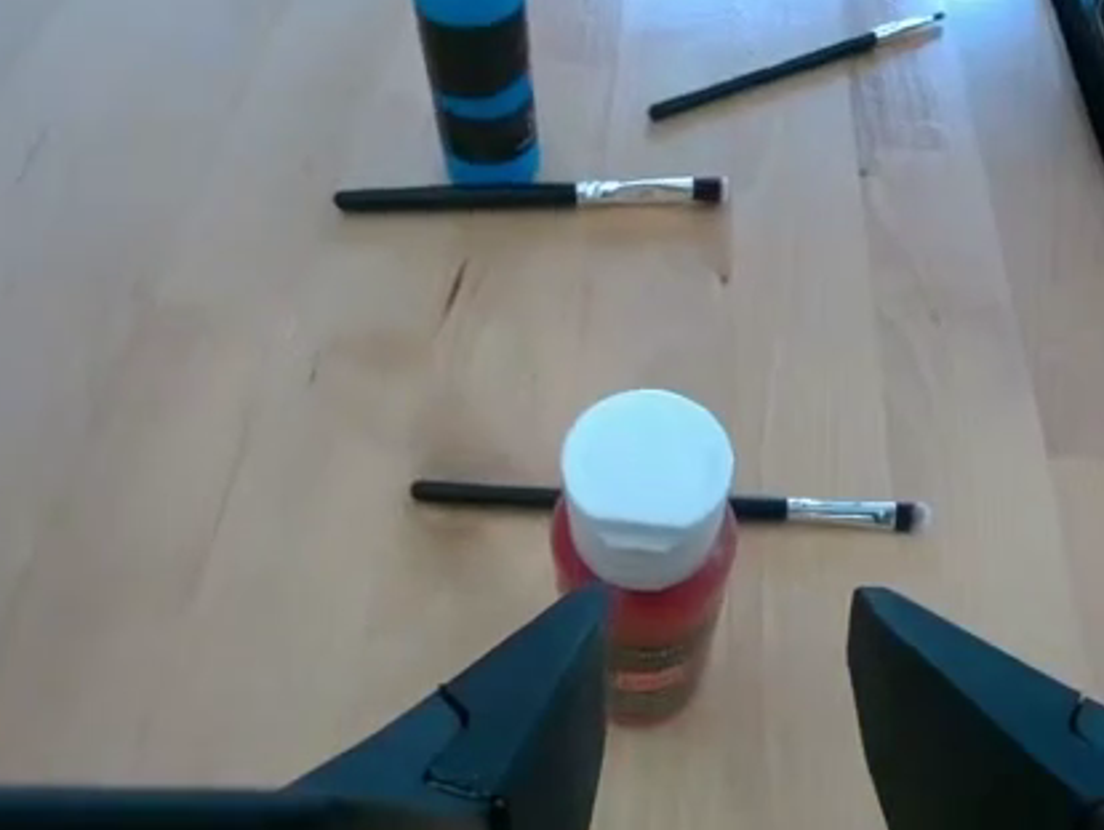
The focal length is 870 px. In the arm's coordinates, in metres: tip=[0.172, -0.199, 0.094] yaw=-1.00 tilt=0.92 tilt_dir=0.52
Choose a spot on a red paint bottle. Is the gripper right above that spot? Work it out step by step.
Red paint bottle: at (641, 561)
Going straight down, the gripper lands at: (665, 805)
Error right in the image ≈ -0.010 m
Error up in the image ≈ 0.018 m
Image right, in the arm's axes = (cos(yaw), sin(yaw)) = (cos(-1.00), sin(-1.00)) = (0.540, -0.841)
Image up, in the arm's axes = (-sin(yaw), cos(yaw)) = (0.841, 0.540)
Move = error right * image right + error up * image up = -0.010 * (0.540, -0.841) + 0.018 * (0.841, 0.540) = (0.010, 0.018) m
Target = tip + move = (0.172, -0.199) + (0.010, 0.018) = (0.182, -0.181) m
Distance to move = sqrt(0.010^2 + 0.018^2) = 0.021 m
Lined up (within 0.02 m)? 0.021 >= 0.02, so no
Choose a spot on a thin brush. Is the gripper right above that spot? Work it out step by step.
Thin brush: at (836, 513)
Going straight down, the gripper lands at: (665, 805)
Error right in the image ≈ 0.048 m
Error up in the image ≈ 0.076 m
Image right, in the arm's axes = (cos(yaw), sin(yaw)) = (cos(-1.00), sin(-1.00)) = (0.540, -0.841)
Image up, in the arm's axes = (-sin(yaw), cos(yaw)) = (0.841, 0.540)
Move = error right * image right + error up * image up = 0.048 * (0.540, -0.841) + 0.076 * (0.841, 0.540) = (0.090, 0.001) m
Target = tip + move = (0.172, -0.199) + (0.090, 0.001) = (0.262, -0.198) m
Distance to move = sqrt(0.090^2 + 0.001^2) = 0.090 m
Lined up (within 0.02 m)? 0.090 >= 0.02, so no
